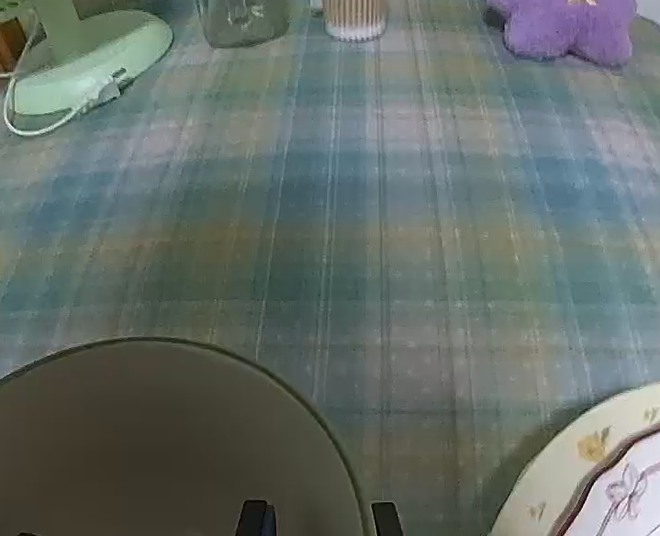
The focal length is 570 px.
(1) The point at (173, 329) and the point at (468, 177): which one is nearer to the camera? Answer in a sentence.
Solution: In this photo, of the point at (173, 329) and the point at (468, 177), the one closer to the camera is the point at (173, 329).
(2) The point at (217, 251) and the point at (651, 470): which one is nearer to the camera? Answer in a sentence.
Solution: In this photo, of the point at (217, 251) and the point at (651, 470), the one closer to the camera is the point at (651, 470).
(3) The point at (521, 386) and the point at (313, 247): which one is nearer to the camera? Answer in a sentence.
Solution: In this photo, of the point at (521, 386) and the point at (313, 247), the one closer to the camera is the point at (521, 386).
(4) Give me the depth of the point at (202, 305). (in metres) Answer in a sentence.
Solution: In this image, the depth of the point at (202, 305) is roughly 0.299 meters.
